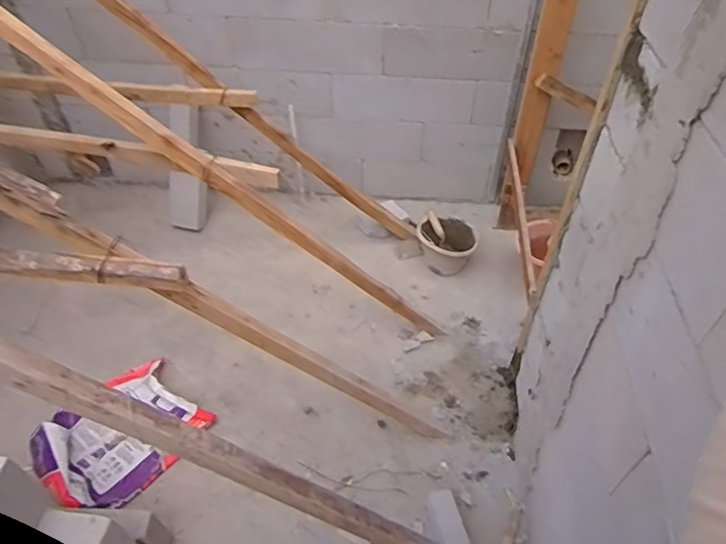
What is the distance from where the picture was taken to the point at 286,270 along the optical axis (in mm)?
2194

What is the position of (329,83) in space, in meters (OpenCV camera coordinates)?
(-0.135, -0.770, 2.147)

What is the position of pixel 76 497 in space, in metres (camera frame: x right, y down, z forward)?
(-0.818, 0.649, 1.560)

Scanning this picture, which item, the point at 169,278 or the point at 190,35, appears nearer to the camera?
the point at 169,278

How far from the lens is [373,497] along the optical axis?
1.57 m

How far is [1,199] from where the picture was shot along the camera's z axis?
3.784ft

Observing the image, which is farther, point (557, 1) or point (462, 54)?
point (462, 54)

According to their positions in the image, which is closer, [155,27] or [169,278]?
[169,278]

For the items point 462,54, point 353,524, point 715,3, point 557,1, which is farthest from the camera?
point 462,54

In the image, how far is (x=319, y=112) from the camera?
87.23 inches

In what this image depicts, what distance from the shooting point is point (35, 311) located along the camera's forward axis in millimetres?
2100

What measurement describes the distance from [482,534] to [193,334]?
1255 mm

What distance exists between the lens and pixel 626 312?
89.7 cm

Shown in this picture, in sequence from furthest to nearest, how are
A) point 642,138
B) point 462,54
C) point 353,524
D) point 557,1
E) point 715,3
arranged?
point 462,54
point 557,1
point 353,524
point 642,138
point 715,3

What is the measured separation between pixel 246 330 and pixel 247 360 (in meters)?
0.46

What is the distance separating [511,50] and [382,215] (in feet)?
2.70

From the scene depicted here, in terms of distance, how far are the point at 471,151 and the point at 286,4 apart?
956 millimetres

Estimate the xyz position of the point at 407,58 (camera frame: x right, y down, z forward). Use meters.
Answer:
(0.178, -0.842, 2.047)

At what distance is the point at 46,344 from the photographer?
1882 millimetres

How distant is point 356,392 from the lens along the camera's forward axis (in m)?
1.50

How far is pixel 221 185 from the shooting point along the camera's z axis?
5.107ft

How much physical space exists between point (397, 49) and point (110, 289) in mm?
1397

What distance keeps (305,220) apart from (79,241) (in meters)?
1.28
